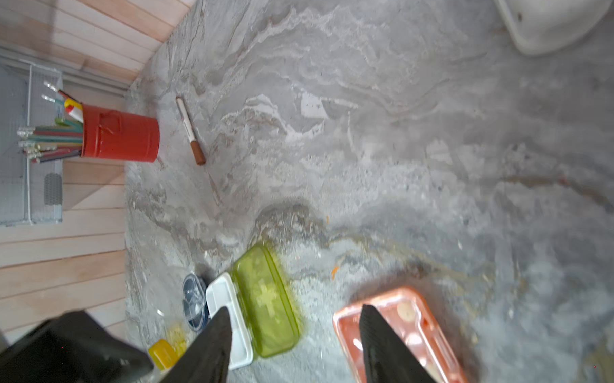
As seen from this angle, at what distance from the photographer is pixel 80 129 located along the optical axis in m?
0.377

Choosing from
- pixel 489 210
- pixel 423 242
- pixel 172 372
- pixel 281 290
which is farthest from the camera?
pixel 281 290

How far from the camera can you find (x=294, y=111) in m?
0.221

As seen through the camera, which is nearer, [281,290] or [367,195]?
[367,195]

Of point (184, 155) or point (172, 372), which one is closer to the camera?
point (172, 372)

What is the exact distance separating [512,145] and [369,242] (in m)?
0.099

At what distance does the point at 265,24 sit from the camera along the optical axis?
247 millimetres

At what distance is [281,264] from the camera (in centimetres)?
23.3

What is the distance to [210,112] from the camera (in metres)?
0.323

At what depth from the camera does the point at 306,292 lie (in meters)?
0.213

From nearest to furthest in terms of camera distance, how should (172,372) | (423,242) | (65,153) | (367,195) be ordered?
(172,372) < (423,242) < (367,195) < (65,153)

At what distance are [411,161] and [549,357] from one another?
114 millimetres

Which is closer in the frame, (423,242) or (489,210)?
(489,210)

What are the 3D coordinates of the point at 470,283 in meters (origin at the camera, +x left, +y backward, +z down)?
(-0.095, -0.136, 0.050)

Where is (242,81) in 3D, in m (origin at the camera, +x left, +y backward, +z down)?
(0.079, -0.274, -0.125)

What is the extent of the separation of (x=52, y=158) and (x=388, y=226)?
0.520m

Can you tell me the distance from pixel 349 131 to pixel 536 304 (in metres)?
0.144

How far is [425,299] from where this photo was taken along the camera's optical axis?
0.496ft

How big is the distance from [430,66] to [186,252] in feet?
1.312

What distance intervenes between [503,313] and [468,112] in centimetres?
10.5

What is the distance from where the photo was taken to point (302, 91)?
21.5cm

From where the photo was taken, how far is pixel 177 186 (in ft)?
1.303

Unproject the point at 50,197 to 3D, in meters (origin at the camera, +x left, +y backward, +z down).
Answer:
(0.567, -0.477, 0.013)
